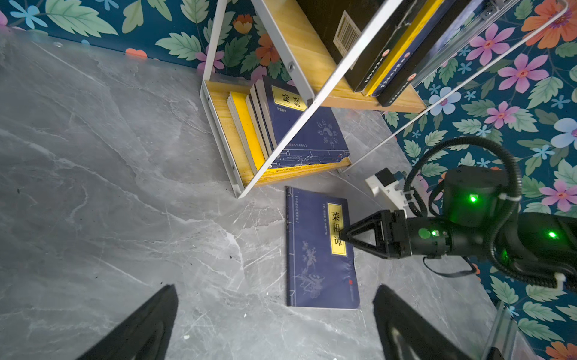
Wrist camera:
[request] If a gradient fades the image to black at its top edge, which of the yellow book at pixel (427, 15) or the navy book at pixel (321, 278) would be dimmed more?
[reply] the yellow book
[request] Which of the yellow book at pixel (427, 15) or the navy book at pixel (321, 278) survives longer if the picture is cropped downward from its top?
[reply] the navy book
[request] In a left-right flipped copy of this picture, which side would the navy book at pixel (321, 278) be on relative to the yellow book at pixel (427, 15), right or left?
[reply] right
[request] To bring the camera into contact with one of the yellow book at pixel (427, 15) or the navy book at pixel (321, 278), which needs less travel?
[reply] the yellow book
[request] If the yellow book at pixel (427, 15) rolls and bumps the navy book at pixel (321, 278), does the navy book at pixel (321, 278) get pushed left or right as the camera sees it?
[reply] left
